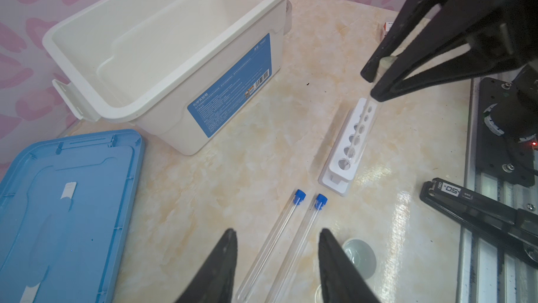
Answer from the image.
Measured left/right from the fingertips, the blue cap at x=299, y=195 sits 41 millimetres right.
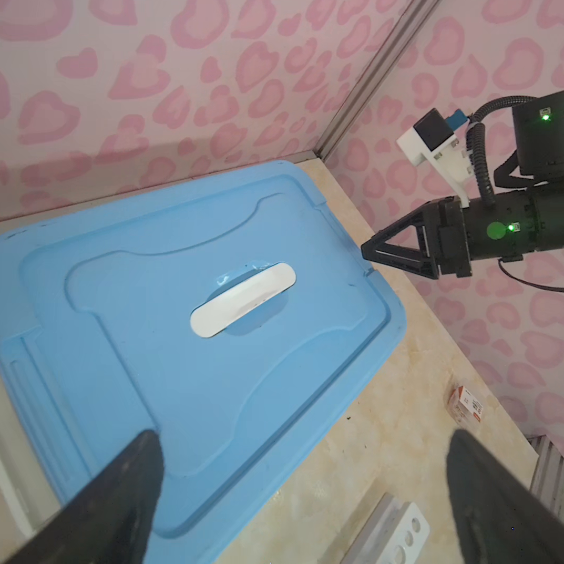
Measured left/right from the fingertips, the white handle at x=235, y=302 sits 52 millimetres left.
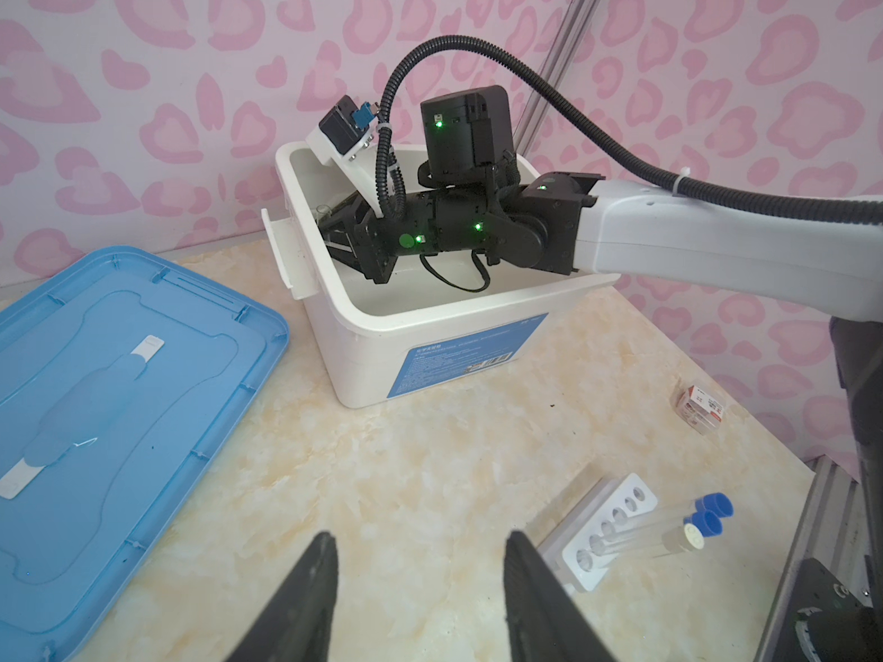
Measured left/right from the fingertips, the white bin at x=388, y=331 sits 18 millimetres left.
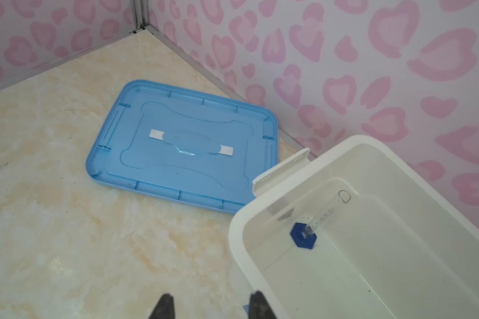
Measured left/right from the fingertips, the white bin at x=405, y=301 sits 273 millimetres right.
